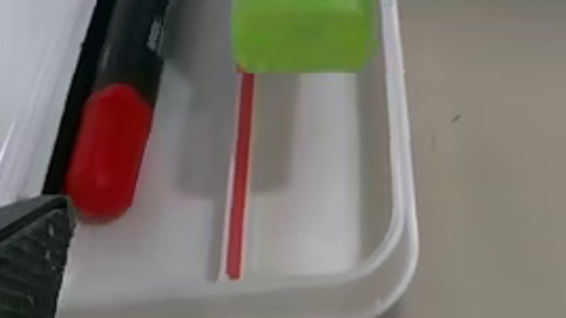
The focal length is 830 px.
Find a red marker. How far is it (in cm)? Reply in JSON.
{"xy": [126, 61], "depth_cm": 21.4}
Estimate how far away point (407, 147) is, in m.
0.20
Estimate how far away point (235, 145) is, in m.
0.21
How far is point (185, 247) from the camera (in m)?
0.19
